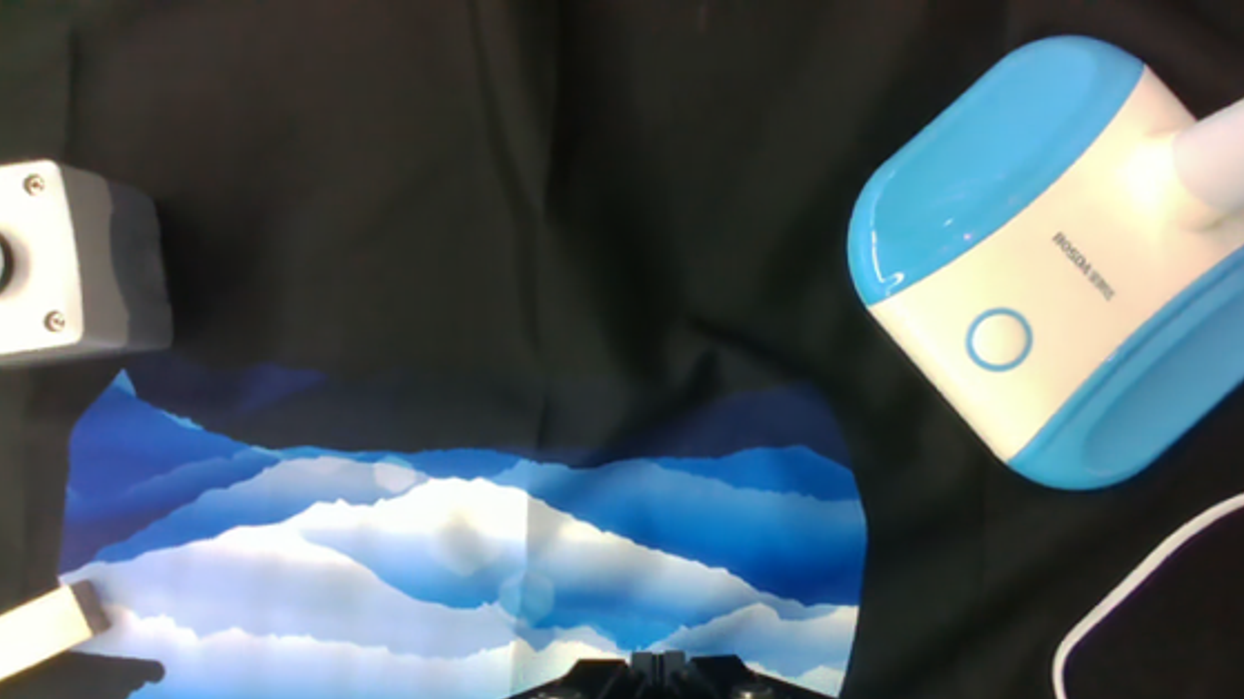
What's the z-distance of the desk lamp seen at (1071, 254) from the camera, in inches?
16.5 in.

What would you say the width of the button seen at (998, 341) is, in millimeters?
26 mm.

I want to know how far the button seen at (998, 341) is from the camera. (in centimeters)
42.2 cm.

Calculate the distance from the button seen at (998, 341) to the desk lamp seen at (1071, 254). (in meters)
0.046 m.

